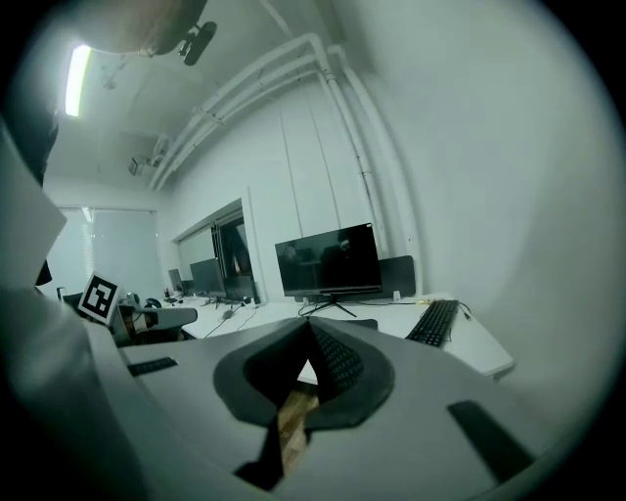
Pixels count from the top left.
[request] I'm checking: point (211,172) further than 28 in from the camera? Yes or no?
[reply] yes
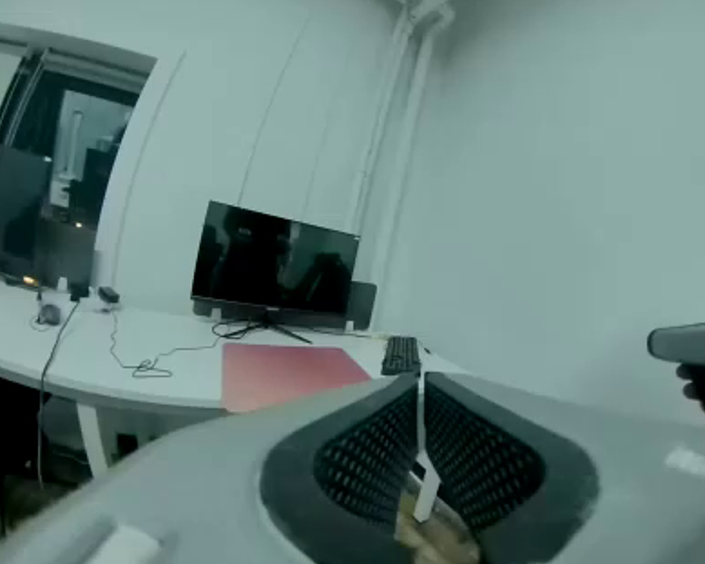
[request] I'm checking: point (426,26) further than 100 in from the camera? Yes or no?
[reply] no
